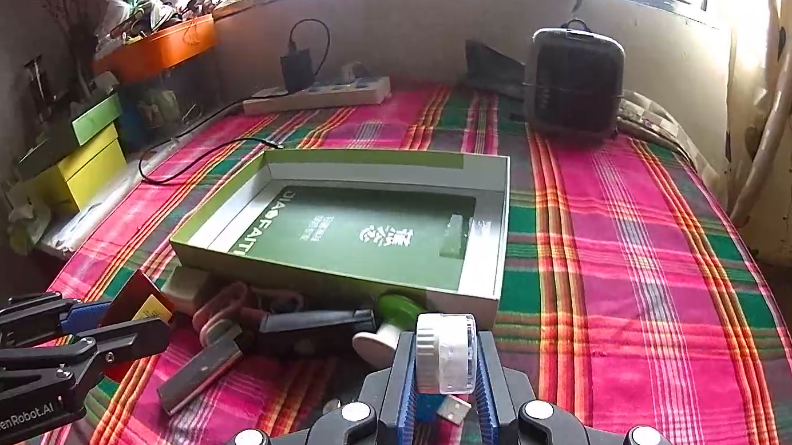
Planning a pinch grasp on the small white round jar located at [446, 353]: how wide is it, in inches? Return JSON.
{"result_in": 0.7}
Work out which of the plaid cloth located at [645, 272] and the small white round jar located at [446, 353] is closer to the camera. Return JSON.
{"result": "small white round jar"}
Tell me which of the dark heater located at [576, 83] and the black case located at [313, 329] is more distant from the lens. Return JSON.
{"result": "dark heater"}
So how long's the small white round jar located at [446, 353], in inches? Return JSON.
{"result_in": 1.0}
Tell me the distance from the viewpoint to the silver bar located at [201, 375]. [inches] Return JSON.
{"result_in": 6.5}
